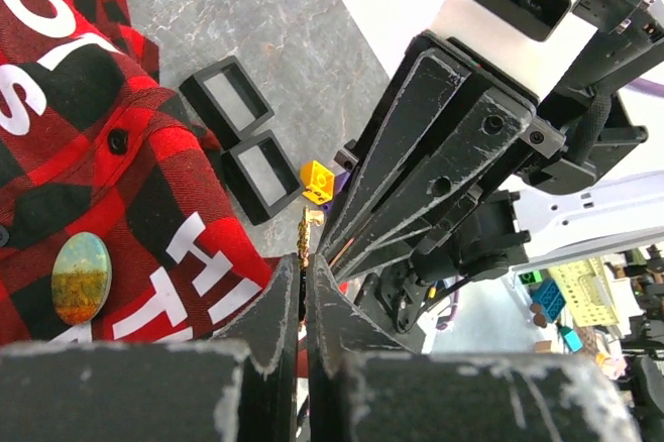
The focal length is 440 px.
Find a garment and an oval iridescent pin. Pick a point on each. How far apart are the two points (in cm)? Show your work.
Garment: pixel (36, 142), depth ≈ 22.0 cm
Oval iridescent pin: pixel (81, 279), depth ≈ 20.6 cm
Offset across the image ≈ 7.4 cm
Depth offset = 22.0 − 20.6 = 1.4 cm
Total distance = √(offset across the image² + depth offset²) = √(7.4² + 1.4²) = 7.5 cm
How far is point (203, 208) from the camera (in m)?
0.192
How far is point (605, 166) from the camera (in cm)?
29.7
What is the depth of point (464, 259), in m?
0.478
